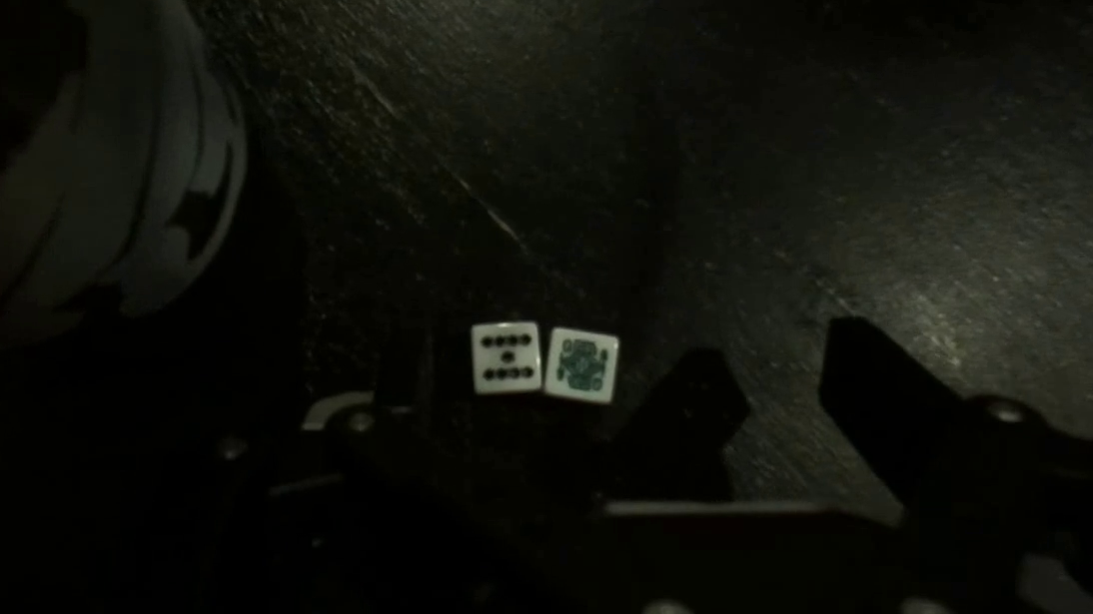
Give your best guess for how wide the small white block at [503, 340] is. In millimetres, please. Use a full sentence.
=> In reality, the small white block at [503, 340] is 15 mm wide.
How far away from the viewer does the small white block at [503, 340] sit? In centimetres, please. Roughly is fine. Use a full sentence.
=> Seen from the camera, the small white block at [503, 340] lies at a depth of 17 cm.
